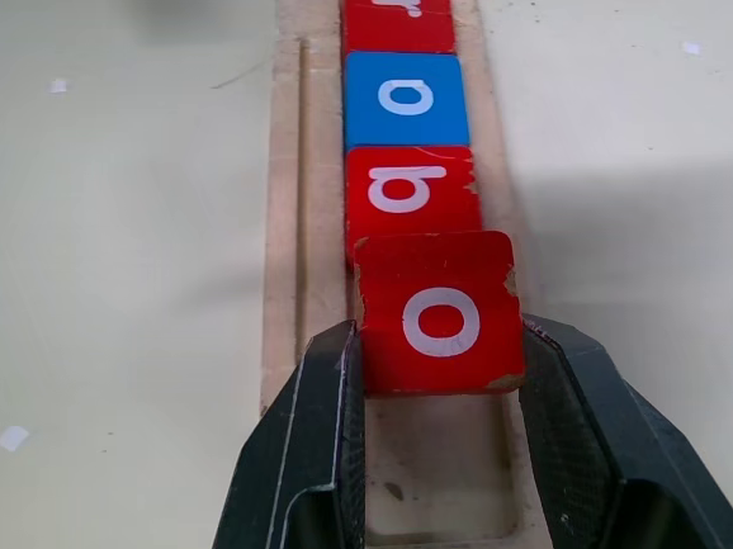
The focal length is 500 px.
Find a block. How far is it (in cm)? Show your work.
Position in the image: (440, 323)
Opposite edges: (435, 234), (444, 393)
Size in the image = √((444 − 435)² + (393 − 234)²) = 159 px
Real size ≈ 3.1 cm
Depth = focal length × real size / size in the image = 500 × 3.1 / 159 = 9.7 cm
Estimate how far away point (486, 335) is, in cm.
9.0
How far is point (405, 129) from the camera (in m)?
0.124
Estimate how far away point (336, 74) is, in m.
0.138
